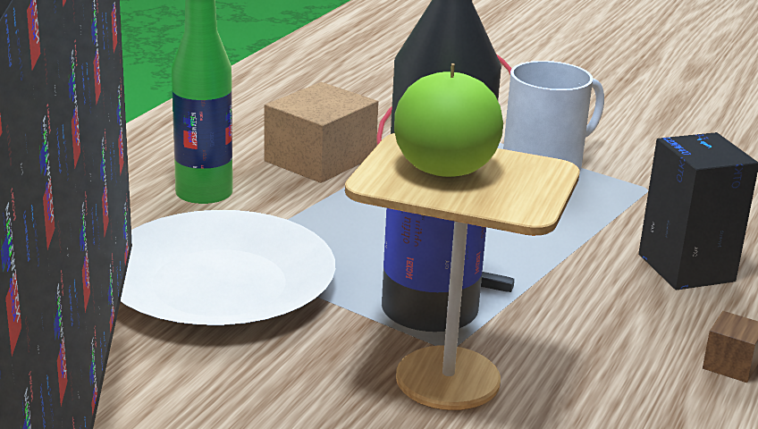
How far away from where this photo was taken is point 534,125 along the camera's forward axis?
136.3 cm

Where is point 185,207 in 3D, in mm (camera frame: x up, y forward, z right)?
(7, 1292, -198)

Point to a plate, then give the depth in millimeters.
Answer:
(224,267), 1177 millimeters

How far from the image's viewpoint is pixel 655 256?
47.75 inches

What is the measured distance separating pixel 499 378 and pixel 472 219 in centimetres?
19.0

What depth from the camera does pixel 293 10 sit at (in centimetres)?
432.4

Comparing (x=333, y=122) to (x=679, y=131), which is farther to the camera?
(x=679, y=131)

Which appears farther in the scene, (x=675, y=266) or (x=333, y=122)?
(x=333, y=122)

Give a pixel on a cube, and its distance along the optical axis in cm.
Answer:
[732, 347], 104.6 cm

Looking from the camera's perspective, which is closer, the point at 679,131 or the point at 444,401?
the point at 444,401

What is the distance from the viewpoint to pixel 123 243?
940mm

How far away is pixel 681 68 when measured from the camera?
173.1 cm

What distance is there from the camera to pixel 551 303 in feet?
3.787

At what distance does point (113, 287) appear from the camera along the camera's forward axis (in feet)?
2.898

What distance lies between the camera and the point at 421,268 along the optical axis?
1.074 meters

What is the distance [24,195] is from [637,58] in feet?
4.329

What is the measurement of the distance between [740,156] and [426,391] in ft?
1.253

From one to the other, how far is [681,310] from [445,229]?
253 mm

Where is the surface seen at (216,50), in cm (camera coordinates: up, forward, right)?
(16.2, 124.3, -16.0)
